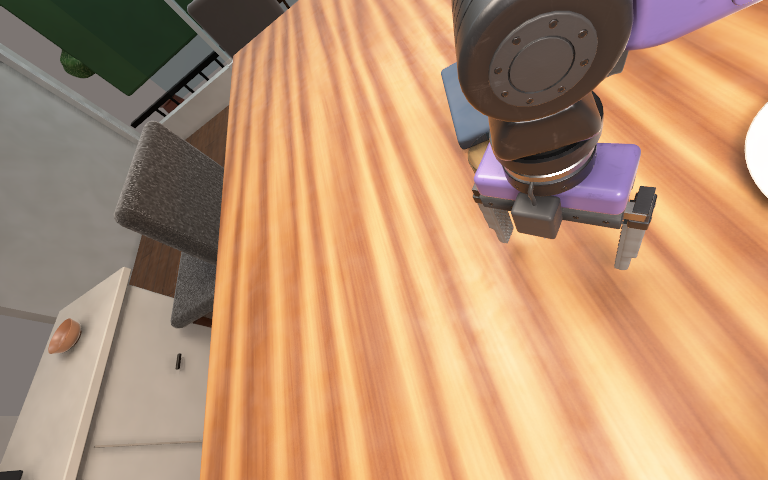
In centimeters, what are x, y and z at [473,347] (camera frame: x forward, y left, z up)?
(39.6, -10.9, -13.1)

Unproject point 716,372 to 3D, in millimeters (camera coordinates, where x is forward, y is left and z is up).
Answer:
(288, -296, -118)

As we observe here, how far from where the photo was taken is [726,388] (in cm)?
28.1

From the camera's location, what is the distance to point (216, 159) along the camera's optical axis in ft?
9.543

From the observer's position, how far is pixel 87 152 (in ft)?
9.504

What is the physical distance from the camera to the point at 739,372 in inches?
11.06

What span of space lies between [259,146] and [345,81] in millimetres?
296

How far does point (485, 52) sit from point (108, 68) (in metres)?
4.127

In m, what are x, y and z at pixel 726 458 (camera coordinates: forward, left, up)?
(0.264, -0.279, -0.178)

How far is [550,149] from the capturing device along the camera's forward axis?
197 millimetres

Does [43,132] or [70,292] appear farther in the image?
[43,132]

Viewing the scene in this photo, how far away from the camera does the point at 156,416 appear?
3.618ft

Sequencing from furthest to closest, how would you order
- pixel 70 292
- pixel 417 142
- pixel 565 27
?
pixel 70 292 > pixel 417 142 > pixel 565 27

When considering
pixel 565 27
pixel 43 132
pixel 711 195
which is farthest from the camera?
pixel 43 132

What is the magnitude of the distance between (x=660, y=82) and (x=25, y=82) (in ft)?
13.846

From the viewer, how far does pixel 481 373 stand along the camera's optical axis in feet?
1.243

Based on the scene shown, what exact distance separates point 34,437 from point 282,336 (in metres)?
1.083

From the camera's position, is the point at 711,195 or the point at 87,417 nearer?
the point at 711,195

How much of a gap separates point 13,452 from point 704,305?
5.663ft

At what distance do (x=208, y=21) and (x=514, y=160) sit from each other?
6.765 feet

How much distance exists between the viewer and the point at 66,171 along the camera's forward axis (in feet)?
8.724

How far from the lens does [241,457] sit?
48.7cm
